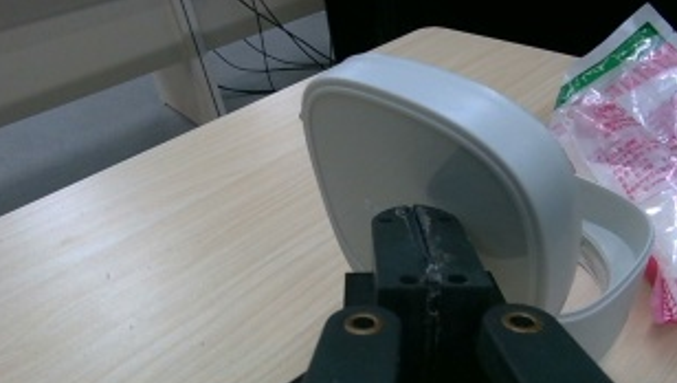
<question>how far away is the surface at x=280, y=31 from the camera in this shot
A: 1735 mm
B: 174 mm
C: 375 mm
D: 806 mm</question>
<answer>A</answer>
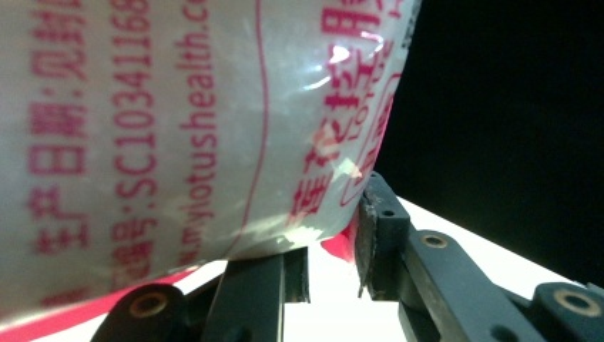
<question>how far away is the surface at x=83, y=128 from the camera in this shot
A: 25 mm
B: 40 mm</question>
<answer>B</answer>
